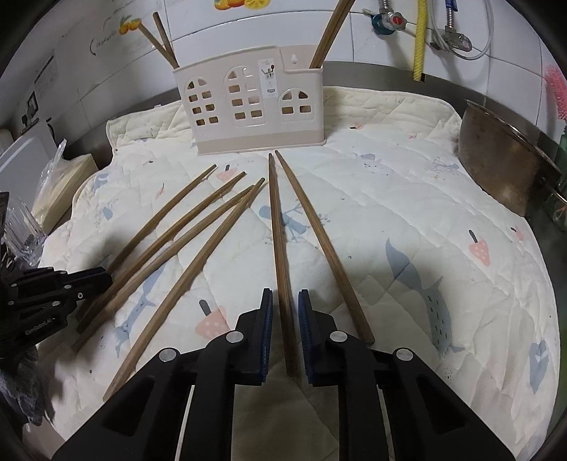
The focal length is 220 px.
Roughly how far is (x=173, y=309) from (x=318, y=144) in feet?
0.842

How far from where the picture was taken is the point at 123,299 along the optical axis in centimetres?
14.2

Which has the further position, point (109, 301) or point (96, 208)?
point (96, 208)

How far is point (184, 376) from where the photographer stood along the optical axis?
6.1 centimetres

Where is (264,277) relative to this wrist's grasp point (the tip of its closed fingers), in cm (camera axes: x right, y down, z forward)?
(-1.3, -1.2, 1.5)

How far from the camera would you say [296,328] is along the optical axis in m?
0.118

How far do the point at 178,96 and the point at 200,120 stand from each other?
0.151 meters

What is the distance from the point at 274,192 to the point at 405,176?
0.146 metres

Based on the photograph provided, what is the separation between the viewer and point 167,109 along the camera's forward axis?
31.5 cm

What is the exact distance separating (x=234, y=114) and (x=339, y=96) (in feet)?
0.608

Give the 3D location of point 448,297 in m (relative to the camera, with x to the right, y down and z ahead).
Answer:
(0.112, 0.038, 0.112)

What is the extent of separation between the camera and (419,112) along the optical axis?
283 millimetres

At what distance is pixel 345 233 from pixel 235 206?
10.3 centimetres

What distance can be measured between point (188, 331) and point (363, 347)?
10.6 centimetres

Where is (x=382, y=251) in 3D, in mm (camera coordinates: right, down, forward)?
(72, 7, 146)

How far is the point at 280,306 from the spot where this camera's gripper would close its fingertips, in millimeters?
4

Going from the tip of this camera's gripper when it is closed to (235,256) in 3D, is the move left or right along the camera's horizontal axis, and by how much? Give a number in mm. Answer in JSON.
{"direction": "left", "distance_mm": 36}

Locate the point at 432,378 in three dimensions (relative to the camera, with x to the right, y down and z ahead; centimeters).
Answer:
(5.1, 4.7, 5.0)

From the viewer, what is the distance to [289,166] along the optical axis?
0.782 feet

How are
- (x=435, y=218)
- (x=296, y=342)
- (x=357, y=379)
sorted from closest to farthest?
(x=357, y=379) < (x=296, y=342) < (x=435, y=218)

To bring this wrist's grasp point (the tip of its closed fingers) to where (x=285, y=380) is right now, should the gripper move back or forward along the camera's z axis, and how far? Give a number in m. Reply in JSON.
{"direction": "back", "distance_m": 0.031}

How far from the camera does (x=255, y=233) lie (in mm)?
173

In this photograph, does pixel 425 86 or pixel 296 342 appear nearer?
pixel 296 342

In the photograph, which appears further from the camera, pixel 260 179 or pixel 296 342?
pixel 260 179

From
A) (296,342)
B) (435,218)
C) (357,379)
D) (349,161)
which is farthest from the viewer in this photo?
(349,161)

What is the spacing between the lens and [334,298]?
0.128 metres

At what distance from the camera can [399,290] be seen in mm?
123
